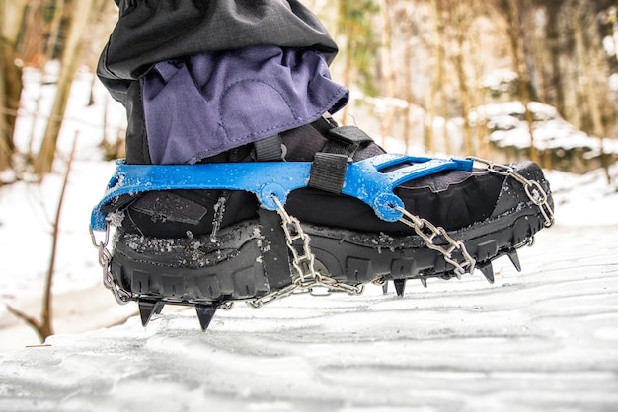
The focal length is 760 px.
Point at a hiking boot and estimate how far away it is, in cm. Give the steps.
Location: (306, 220)
Endpoints: (93, 228), (551, 208)
Apparent size = √((551 - 93)² + (228 - 208)²) = 458 px
Physical size ≈ 31.2 cm
Depth = focal length · physical size / apparent size = 760 · 31.2 / 458 = 51.8 cm
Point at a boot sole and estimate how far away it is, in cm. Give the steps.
Location: (327, 244)
Endpoints: (111, 271), (531, 239)
Apparent size = √((531 - 111)² + (271 - 239)²) = 421 px
Physical size ≈ 28.6 cm
Depth = focal length · physical size / apparent size = 760 · 28.6 / 421 = 51.6 cm
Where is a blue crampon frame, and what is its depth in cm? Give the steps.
Location: (277, 181)
Endpoints: (109, 184), (470, 170)
Apparent size = √((470 - 109)² + (184 - 170)²) = 361 px
Physical size ≈ 24.2 cm
Depth = focal length · physical size / apparent size = 760 · 24.2 / 361 = 50.9 cm
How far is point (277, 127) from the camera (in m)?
0.521
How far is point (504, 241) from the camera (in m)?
0.542
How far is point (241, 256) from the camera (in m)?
0.501
